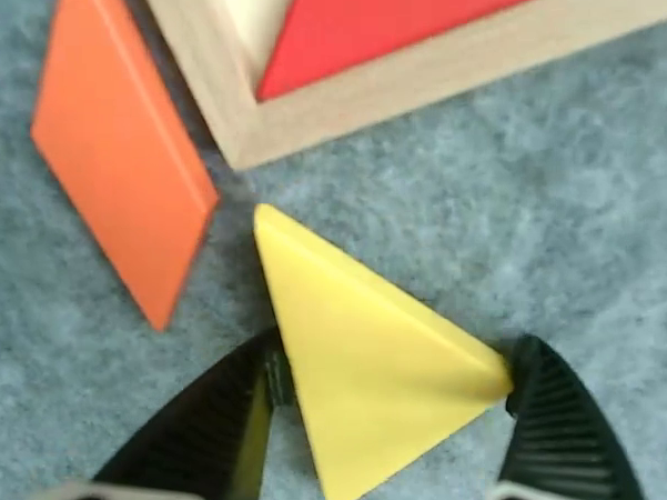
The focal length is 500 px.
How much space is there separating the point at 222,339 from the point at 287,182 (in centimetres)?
4.6

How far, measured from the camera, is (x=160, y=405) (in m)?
0.14

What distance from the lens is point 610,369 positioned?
0.393 ft

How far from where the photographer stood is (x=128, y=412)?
0.460 ft

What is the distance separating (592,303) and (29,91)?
126mm

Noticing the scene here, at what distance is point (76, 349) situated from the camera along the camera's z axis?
13.1 cm

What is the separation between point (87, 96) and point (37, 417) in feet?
0.33

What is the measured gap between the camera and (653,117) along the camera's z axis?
0.09m

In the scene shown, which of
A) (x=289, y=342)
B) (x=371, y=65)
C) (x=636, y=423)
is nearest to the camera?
(x=371, y=65)

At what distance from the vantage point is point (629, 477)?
7.8cm

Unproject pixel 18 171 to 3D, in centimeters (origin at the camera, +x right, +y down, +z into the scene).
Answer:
(-6.7, -1.7, 10.8)

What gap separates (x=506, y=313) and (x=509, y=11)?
6.5 centimetres

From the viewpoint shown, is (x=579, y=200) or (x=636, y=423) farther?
(x=636, y=423)

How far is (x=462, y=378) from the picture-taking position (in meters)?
0.11

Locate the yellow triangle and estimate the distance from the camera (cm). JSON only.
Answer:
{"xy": [370, 393], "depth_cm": 11.0}

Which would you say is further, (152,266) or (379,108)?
(152,266)

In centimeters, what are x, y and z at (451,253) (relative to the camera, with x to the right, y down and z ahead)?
(2.6, 0.1, 10.9)

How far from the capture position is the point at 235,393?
0.323 ft
